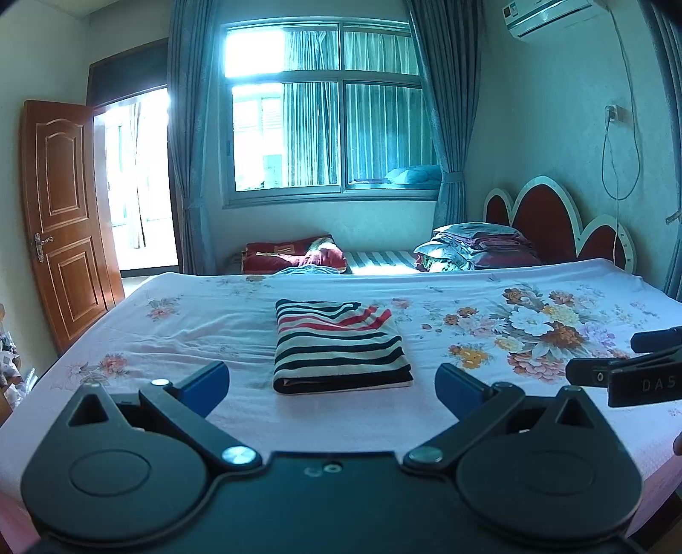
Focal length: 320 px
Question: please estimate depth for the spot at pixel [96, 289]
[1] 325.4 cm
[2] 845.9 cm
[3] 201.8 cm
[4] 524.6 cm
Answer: [3]

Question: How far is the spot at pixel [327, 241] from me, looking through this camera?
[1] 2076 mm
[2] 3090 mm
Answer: [1]

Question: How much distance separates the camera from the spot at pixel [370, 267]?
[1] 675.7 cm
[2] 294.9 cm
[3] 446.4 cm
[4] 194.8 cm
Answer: [4]

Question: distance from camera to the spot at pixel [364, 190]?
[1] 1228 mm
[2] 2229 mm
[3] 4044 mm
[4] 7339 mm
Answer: [2]

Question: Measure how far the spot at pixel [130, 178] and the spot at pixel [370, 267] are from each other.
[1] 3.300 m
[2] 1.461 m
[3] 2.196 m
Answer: [1]

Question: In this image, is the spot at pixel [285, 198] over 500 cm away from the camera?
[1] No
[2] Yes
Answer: [1]

